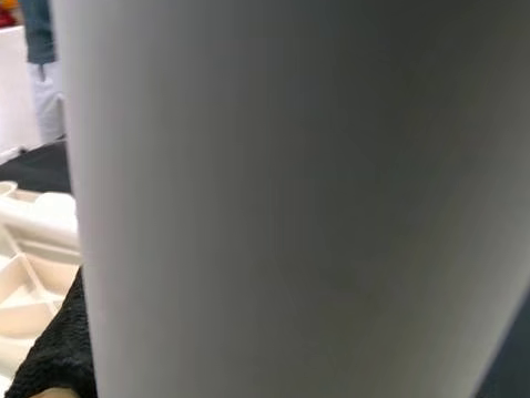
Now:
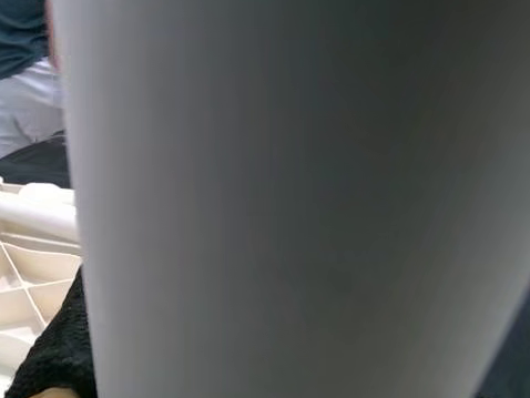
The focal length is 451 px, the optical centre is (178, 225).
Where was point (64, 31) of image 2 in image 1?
on the gripper
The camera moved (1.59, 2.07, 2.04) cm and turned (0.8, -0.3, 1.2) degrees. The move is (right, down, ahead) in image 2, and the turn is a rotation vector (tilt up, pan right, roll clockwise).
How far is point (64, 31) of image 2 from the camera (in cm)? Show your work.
In image 1: it moves with the camera, so can't triangulate
Depth ≈ 5.5 cm
